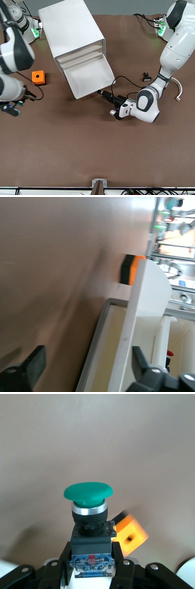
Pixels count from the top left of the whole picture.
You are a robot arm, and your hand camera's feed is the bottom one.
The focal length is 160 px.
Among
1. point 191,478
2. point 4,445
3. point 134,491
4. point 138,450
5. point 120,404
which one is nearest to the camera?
point 4,445

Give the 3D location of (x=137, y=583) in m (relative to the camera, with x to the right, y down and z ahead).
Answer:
(0.027, 0.062, 0.104)

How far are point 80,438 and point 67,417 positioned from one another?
0.168 feet

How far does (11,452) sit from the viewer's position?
0.336 meters

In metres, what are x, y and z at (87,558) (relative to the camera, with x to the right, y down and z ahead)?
(-0.009, 0.056, 0.132)

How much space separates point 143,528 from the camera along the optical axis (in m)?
0.482

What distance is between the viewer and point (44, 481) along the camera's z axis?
0.370 m

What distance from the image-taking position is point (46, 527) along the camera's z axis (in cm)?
40.8

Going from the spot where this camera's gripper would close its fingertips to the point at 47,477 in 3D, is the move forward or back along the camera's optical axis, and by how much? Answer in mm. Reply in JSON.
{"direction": "forward", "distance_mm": 205}

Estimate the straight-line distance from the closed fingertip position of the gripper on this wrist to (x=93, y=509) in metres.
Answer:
0.062

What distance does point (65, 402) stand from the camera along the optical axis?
328 mm

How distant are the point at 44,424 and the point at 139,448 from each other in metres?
0.228

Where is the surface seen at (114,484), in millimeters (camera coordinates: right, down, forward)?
(43, -18, 412)

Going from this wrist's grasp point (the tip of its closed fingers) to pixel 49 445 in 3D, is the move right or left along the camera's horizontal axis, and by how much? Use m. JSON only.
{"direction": "left", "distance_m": 0.102}

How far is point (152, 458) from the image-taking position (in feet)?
1.352

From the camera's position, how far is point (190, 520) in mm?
516

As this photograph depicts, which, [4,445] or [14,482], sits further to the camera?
[14,482]

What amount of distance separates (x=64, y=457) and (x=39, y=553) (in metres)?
0.265

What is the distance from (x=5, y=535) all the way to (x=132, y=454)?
1.225ft

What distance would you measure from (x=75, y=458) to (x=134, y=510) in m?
0.223

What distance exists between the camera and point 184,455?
0.430 metres

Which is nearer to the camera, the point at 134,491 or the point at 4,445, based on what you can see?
the point at 4,445

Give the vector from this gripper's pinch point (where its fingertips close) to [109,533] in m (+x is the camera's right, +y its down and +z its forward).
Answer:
(0.015, -0.024, -0.027)

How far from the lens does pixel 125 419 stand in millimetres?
365

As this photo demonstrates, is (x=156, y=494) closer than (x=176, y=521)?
Yes

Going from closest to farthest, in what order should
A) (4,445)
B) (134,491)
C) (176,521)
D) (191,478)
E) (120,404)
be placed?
(4,445), (120,404), (134,491), (191,478), (176,521)

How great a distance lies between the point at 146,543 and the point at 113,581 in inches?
18.13
